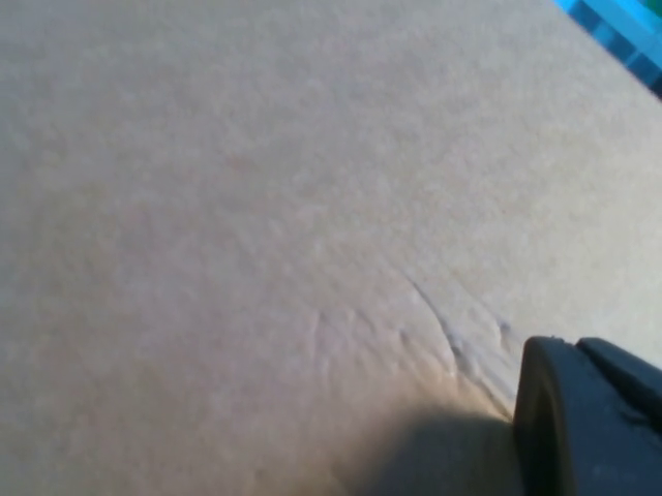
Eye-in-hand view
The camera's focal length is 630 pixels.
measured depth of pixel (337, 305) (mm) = 129
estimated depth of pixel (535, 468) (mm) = 105
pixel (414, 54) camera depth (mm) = 188
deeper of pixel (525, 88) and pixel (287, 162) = pixel (525, 88)
